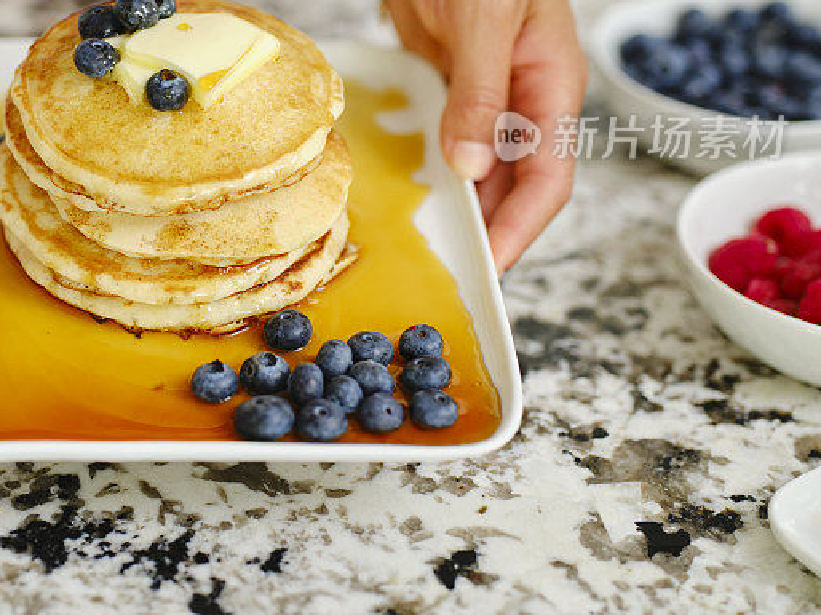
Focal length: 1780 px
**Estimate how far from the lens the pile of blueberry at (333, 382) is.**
56.0 cm.

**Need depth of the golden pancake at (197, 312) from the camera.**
59.4 cm.

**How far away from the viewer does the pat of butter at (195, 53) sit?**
59.5 cm.

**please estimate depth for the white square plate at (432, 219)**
64.0 cm.

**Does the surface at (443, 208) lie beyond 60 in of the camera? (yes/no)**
No.

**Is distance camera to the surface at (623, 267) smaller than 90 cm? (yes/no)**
Yes.

